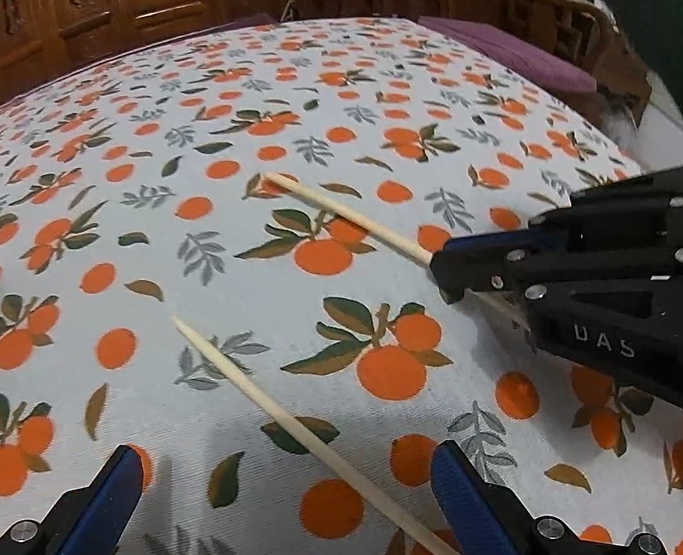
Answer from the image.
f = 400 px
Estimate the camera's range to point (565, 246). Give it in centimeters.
13.6cm

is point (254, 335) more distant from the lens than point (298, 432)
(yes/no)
yes

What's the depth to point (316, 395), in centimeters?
14.4cm

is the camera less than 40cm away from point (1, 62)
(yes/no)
no

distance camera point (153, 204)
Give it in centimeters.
21.9cm

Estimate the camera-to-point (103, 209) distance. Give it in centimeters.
21.8cm

